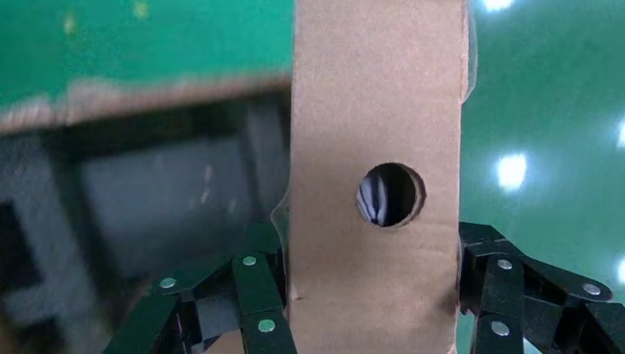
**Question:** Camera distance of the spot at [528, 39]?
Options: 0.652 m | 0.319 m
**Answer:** 0.652 m

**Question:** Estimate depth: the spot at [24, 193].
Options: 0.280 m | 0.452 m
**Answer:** 0.452 m

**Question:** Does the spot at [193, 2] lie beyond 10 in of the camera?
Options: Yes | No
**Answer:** Yes

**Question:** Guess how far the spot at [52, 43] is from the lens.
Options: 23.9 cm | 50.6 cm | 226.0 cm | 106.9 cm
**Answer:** 50.6 cm

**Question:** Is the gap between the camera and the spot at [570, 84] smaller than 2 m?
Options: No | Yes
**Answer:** Yes

